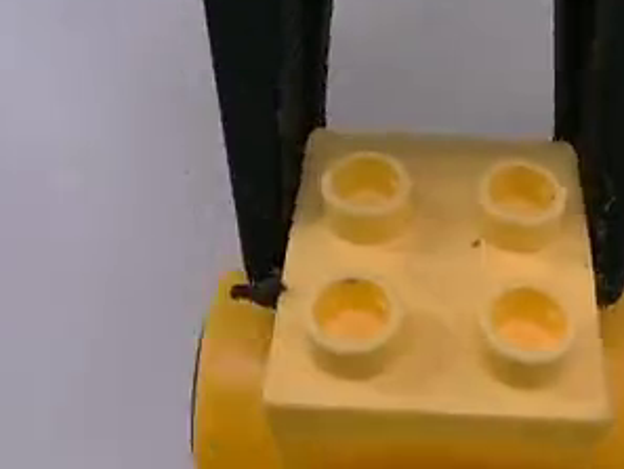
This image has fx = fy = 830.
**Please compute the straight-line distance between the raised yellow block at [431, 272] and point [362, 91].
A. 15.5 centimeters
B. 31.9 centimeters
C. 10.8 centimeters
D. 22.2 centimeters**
C

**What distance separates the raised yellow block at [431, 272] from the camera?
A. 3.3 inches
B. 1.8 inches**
A

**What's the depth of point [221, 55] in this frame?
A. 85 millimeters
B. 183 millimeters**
A

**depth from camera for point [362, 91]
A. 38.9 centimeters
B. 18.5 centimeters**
B

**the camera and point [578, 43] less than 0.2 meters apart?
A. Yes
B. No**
A

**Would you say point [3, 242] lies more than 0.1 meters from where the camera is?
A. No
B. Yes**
B

